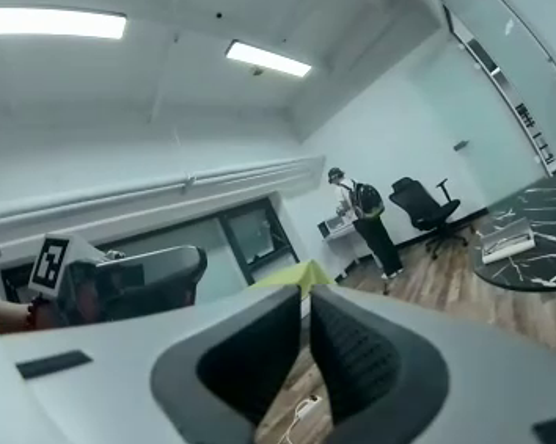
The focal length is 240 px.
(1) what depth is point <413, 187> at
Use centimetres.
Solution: 299.8
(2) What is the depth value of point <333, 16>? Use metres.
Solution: 2.576
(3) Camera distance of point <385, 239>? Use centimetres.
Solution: 281.9
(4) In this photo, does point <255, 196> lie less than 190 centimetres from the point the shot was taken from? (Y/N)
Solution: N
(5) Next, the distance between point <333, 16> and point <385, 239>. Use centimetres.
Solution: 328.4
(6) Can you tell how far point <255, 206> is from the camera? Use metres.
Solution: 3.918
